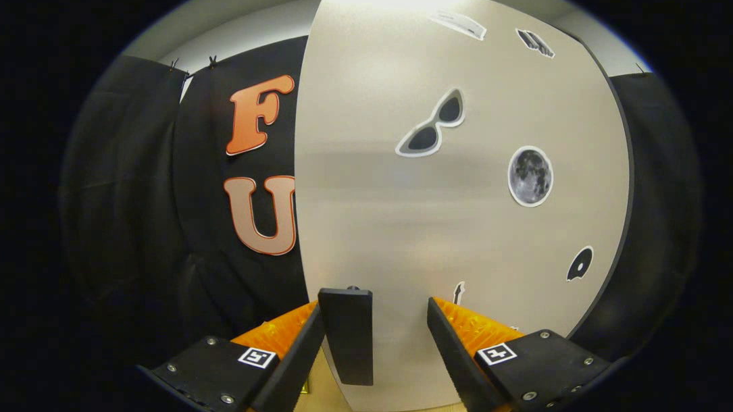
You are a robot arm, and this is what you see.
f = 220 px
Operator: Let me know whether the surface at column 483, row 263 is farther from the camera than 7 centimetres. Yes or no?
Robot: yes
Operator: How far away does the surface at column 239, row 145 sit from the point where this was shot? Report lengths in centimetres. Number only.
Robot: 61.7
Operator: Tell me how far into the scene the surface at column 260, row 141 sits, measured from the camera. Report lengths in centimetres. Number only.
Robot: 60.4
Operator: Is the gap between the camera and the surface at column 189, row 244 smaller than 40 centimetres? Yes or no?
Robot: no
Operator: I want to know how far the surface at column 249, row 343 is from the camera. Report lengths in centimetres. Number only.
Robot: 7.8
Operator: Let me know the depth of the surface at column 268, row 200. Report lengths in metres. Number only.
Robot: 0.627
